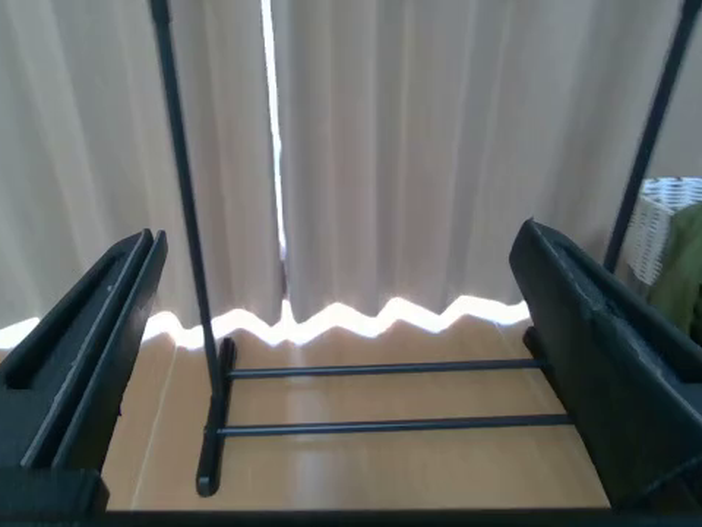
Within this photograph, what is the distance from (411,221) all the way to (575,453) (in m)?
0.574

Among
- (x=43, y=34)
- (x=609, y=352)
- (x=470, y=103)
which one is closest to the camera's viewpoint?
(x=609, y=352)

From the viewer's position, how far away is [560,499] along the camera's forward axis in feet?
2.864

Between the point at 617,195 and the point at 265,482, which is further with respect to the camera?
the point at 617,195

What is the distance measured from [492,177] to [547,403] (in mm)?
503

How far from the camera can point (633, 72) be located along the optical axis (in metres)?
1.026

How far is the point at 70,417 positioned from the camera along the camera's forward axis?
0.124m

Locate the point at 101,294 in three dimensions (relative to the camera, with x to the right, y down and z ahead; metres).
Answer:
(-0.091, 0.011, 0.165)

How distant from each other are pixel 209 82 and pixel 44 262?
587 mm

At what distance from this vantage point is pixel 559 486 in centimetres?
89.6

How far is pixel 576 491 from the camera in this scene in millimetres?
890

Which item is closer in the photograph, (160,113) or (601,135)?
(160,113)

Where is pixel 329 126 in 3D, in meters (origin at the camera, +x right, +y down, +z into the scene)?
(-0.049, -0.287, 1.000)

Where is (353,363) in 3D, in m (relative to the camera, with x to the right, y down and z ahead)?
(-0.001, 0.238, 1.138)

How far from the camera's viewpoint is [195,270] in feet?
2.694

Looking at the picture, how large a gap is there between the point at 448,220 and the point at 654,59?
50.6 centimetres

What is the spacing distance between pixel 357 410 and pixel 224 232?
0.501 metres

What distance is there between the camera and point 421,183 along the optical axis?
1.092 meters

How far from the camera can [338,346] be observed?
118.6 cm

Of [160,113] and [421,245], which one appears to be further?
[421,245]

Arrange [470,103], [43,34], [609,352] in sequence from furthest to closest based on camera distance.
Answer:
[470,103], [43,34], [609,352]

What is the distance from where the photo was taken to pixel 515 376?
1119 millimetres

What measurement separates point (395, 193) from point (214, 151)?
0.412 m
